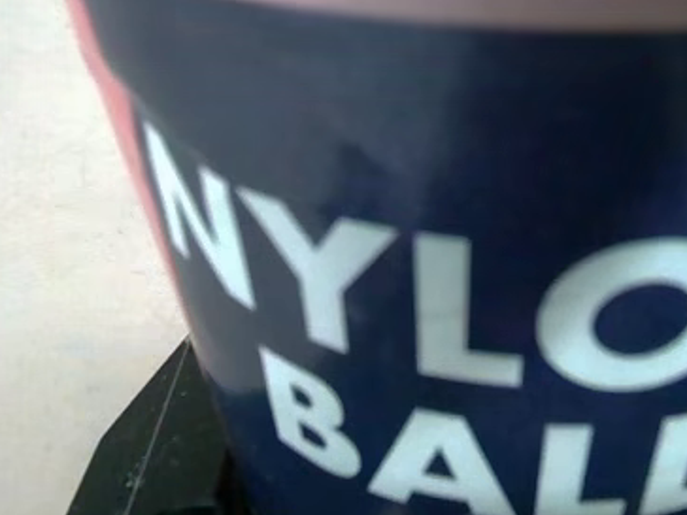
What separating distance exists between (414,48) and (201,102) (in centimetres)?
1.5

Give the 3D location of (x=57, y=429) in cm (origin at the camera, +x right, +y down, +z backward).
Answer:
(-4.5, 2.7, -12.5)

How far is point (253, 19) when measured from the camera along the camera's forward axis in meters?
0.042

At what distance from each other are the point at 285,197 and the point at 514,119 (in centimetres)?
1.6

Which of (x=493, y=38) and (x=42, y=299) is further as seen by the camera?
(x=42, y=299)

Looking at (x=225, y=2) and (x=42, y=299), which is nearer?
(x=225, y=2)

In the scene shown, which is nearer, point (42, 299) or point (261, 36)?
point (261, 36)

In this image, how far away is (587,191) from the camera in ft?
0.135

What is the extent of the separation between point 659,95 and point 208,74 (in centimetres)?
2.7

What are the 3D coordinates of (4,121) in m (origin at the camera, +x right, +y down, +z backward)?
(-0.061, -0.025, -0.139)

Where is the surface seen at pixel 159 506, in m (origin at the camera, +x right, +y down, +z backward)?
(-0.015, 0.020, -0.064)

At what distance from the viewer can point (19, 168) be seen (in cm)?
13.6

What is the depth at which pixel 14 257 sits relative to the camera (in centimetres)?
13.2

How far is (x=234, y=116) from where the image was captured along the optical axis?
4.6 centimetres

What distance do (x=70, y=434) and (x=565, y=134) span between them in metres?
0.107

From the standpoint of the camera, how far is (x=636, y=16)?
3.6cm

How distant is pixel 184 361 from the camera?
0.081 metres

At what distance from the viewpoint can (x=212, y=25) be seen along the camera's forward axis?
0.044 meters

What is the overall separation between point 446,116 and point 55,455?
10.5 centimetres

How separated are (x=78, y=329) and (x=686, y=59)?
0.113 m

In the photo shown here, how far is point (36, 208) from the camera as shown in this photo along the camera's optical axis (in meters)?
0.134
